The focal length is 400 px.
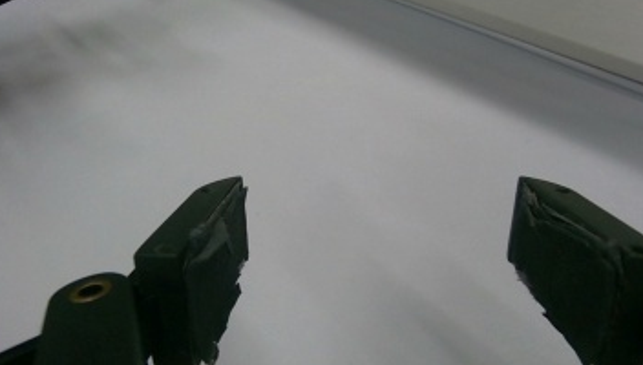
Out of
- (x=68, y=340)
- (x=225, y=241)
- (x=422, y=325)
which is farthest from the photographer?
(x=422, y=325)

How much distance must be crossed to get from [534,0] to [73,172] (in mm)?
294

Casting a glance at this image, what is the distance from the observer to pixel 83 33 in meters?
0.348

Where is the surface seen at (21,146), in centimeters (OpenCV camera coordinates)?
(-19.9, -2.4, 27.3)

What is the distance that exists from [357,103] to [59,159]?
19.1 centimetres

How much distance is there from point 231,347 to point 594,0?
0.261 meters

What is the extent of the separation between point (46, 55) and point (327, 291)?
32.1cm

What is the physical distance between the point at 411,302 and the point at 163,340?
0.364 feet

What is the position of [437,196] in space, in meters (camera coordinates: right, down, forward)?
(0.055, 0.006, 0.184)

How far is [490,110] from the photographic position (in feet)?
0.672

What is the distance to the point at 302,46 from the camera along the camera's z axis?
0.274 meters

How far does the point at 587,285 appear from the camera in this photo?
0.069 meters

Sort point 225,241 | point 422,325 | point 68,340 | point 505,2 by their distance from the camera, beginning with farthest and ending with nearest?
1. point 505,2
2. point 422,325
3. point 225,241
4. point 68,340

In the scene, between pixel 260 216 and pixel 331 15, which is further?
pixel 331 15

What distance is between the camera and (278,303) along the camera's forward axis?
0.173 meters

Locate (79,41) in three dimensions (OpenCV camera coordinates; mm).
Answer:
(-202, -119, 342)

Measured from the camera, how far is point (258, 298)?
177 mm

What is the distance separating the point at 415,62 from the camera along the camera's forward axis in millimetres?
239

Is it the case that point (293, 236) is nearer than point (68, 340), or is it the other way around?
point (68, 340)

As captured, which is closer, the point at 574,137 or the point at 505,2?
the point at 574,137

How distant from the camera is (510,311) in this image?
0.148 metres

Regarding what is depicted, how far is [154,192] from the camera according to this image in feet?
0.738
